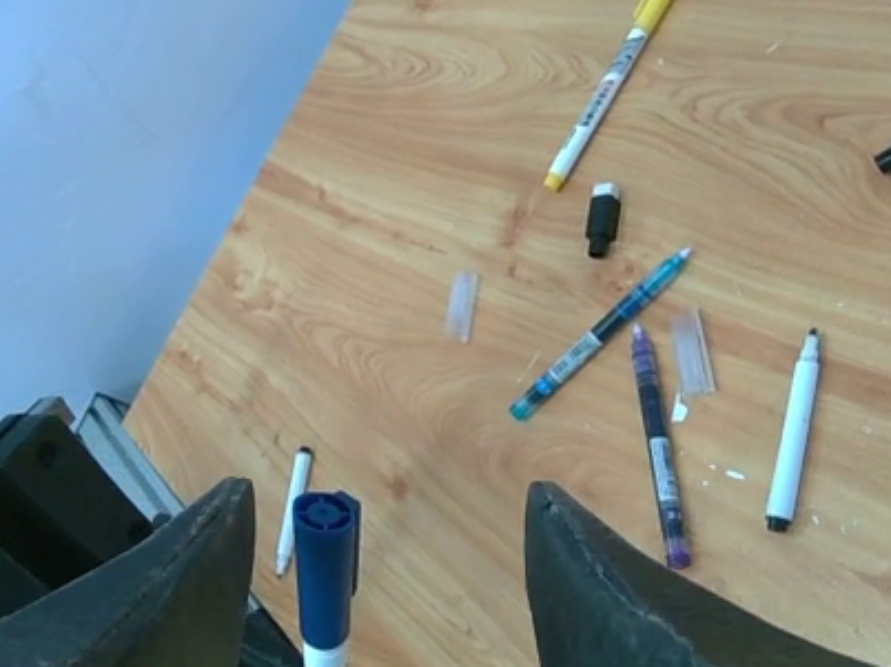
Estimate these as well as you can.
Q1. For someone facing the camera, would it be right to tell them the blue-capped pen at (324, 517) is on their left compared to the white pen at (807, 368)?
A1. No.

Q2. If the gripper's shell got scuffed by the white pen at (807, 368), which side, left or right in the camera's view, would the scuff least likely be on?
A2. Left.

